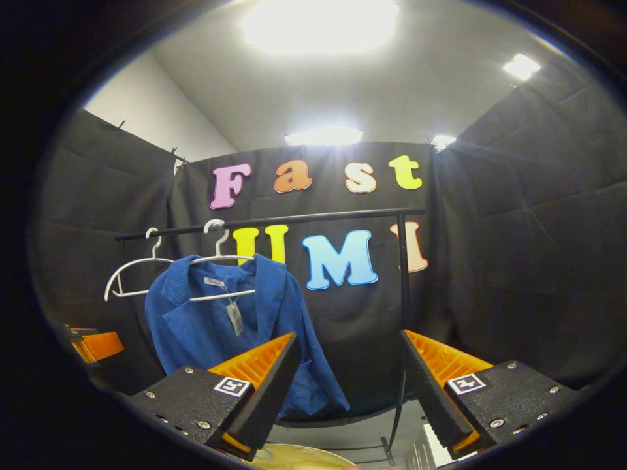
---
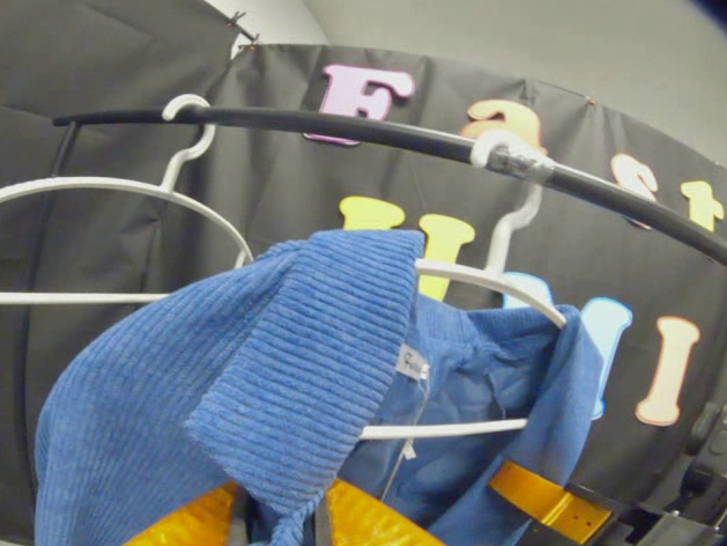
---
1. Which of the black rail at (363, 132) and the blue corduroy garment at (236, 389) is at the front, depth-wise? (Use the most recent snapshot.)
blue corduroy garment
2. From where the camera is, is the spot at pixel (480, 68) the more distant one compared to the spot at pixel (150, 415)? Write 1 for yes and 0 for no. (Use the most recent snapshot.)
1
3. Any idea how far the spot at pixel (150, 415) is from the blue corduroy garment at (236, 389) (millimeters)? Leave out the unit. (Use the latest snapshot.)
42
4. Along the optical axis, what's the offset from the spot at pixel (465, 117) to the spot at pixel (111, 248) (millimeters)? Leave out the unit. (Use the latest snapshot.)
-161
